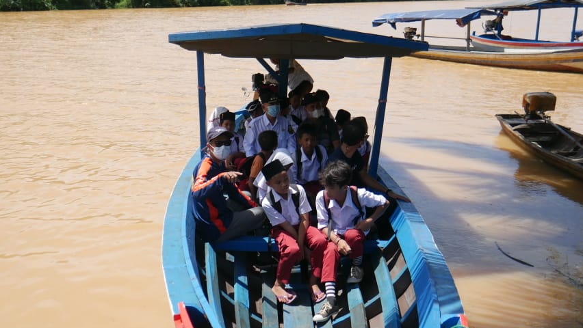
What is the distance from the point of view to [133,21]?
2482cm

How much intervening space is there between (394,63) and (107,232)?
12.9 meters

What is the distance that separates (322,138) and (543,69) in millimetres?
12190

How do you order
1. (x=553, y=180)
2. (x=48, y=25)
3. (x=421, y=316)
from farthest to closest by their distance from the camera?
(x=48, y=25), (x=553, y=180), (x=421, y=316)

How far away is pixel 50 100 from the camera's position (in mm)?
9730

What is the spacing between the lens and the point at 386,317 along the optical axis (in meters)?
2.81

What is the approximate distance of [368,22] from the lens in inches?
1049

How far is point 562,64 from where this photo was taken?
13.8 meters

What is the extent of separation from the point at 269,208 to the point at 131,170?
12.2 feet

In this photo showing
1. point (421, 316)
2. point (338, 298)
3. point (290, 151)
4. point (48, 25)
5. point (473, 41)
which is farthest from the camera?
point (48, 25)

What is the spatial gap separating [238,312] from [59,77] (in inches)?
423

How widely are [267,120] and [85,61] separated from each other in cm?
1149

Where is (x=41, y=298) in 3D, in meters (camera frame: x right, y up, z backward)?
(-1.93, -1.04, -3.79)

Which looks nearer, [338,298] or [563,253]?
[338,298]

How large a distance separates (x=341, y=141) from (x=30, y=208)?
341cm

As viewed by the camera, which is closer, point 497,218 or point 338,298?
point 338,298

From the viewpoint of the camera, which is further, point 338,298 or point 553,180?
point 553,180

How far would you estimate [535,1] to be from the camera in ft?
45.4

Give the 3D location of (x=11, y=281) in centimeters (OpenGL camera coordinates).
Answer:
(-226, -95, -397)

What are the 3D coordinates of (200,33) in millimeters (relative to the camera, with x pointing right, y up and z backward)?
(-616, 880, -3408)

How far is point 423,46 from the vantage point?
3.48 meters

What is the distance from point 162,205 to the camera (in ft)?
17.8

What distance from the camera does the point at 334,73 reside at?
45.1 ft
